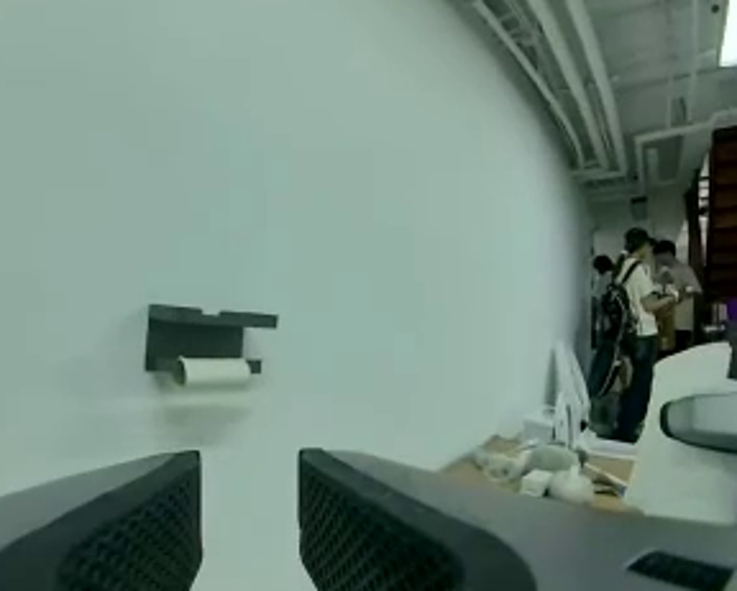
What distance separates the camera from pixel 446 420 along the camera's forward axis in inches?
50.64

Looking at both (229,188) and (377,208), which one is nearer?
(229,188)

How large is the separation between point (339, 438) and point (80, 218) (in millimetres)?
685

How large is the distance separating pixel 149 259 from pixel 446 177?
1024 millimetres

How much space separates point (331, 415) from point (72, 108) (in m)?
0.747

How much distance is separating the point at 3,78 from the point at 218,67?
1.188 feet

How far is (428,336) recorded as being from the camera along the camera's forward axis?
1158mm

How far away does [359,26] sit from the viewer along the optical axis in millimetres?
925

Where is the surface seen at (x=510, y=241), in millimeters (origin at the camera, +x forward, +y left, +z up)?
(1817, -659, 239)

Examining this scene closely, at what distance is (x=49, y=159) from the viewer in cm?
36.9

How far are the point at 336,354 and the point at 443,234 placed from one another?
601mm

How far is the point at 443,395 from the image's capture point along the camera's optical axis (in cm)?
125.5

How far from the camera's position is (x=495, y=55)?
1.919 meters

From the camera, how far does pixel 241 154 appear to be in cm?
62.2

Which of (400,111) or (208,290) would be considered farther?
(400,111)

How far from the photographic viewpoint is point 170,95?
506 mm

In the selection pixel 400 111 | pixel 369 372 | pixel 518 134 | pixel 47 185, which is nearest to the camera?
pixel 47 185

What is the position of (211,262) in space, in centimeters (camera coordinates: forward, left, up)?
(57.6, 24.7, 5.2)

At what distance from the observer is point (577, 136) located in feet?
10.033

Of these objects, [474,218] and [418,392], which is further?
[474,218]

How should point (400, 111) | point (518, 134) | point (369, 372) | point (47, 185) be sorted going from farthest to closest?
point (518, 134), point (400, 111), point (369, 372), point (47, 185)

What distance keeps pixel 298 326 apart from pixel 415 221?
52.2 centimetres

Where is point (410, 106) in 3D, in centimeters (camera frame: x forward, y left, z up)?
(111.0, -14.6, 56.0)
